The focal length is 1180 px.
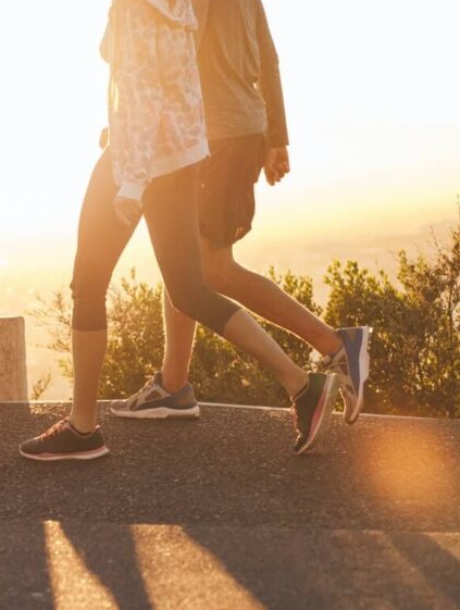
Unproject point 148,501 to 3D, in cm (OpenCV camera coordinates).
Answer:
(-31, 73, 444)

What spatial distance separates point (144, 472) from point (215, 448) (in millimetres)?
457

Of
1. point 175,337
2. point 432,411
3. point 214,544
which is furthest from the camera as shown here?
point 432,411

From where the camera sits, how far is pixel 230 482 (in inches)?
184

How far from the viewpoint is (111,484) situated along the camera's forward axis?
4664 millimetres

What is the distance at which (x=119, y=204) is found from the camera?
4.37 meters

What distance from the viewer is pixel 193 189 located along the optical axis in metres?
4.68

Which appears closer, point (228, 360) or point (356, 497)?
point (356, 497)

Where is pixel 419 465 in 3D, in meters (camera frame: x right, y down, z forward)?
(0.77, 0.66, 4.89)

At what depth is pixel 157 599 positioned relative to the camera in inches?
128

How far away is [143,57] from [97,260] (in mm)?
832

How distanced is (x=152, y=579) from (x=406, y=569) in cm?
74

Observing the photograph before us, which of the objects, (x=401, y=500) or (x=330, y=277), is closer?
(x=401, y=500)

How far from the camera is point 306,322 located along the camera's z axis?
504 cm

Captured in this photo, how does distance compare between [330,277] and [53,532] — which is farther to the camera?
[330,277]

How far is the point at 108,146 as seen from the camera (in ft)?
15.6

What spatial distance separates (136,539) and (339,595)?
853mm

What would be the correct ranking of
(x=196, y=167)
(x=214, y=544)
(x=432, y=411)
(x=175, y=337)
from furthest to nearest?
(x=432, y=411) → (x=175, y=337) → (x=196, y=167) → (x=214, y=544)

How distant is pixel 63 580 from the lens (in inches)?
136

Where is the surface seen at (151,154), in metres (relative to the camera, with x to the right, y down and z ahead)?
(-0.30, -0.57, 4.46)

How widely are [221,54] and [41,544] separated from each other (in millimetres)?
2323

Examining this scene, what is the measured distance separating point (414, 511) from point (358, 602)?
1.10 m

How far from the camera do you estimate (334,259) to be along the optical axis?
983cm
